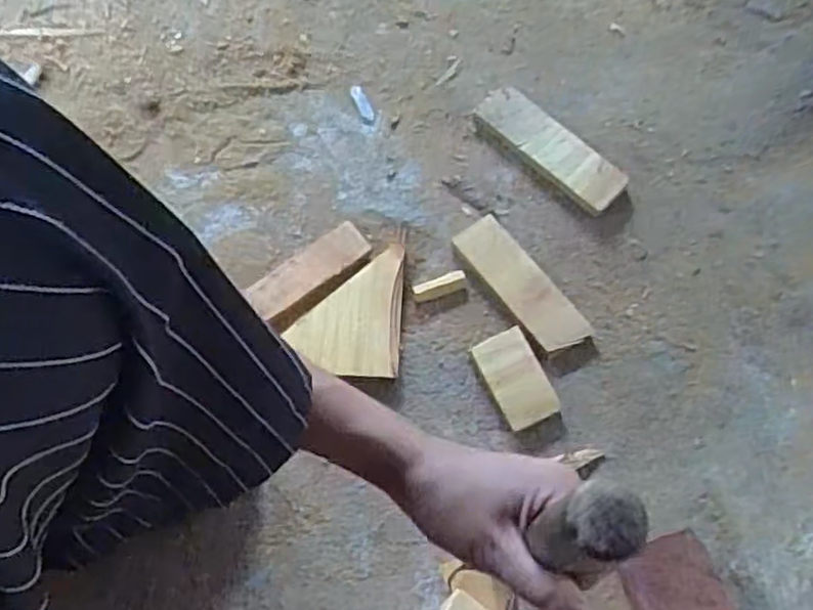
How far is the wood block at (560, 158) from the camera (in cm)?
61.3
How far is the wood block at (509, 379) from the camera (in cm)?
53.8
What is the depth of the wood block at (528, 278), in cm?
56.8
